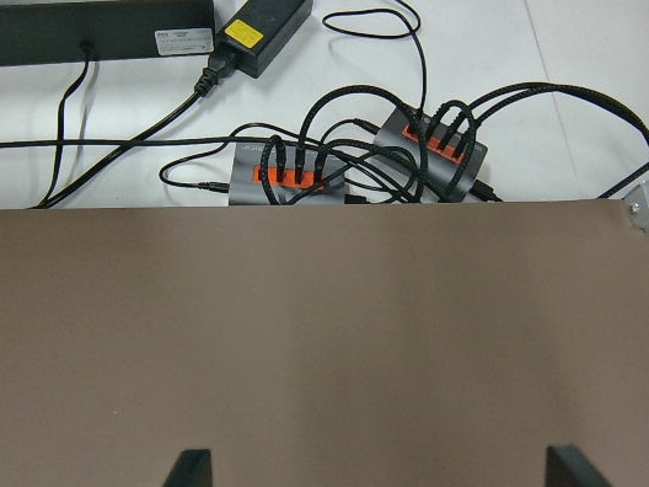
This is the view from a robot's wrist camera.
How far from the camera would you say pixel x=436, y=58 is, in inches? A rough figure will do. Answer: 22 in, roughly.
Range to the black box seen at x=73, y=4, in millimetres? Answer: It's roughly 440 mm from the lens.
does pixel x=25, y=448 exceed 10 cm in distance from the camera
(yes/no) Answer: yes
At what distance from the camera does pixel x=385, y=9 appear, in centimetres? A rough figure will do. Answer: It's roughly 56 cm from the lens.
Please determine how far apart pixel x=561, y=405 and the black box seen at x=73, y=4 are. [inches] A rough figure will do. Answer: approx 18 in
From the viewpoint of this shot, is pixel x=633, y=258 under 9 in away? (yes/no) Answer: no
